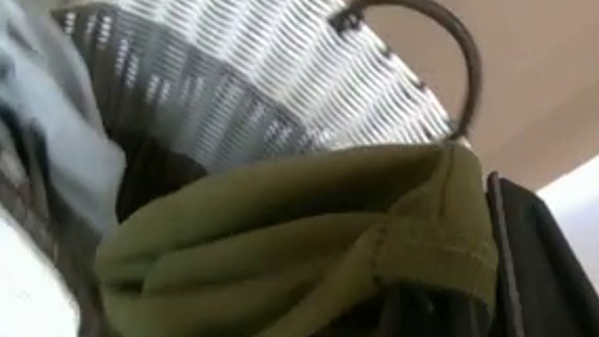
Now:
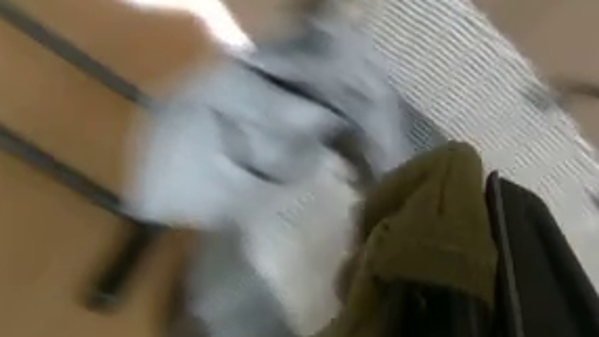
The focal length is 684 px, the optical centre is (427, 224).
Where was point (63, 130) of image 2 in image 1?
out of view
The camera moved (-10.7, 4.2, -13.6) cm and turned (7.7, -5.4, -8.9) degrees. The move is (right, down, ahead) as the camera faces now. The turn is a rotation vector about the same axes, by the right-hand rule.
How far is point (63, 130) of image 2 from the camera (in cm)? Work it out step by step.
Match in image 1: out of view, so can't triangulate
Depth ≈ 79.6 cm
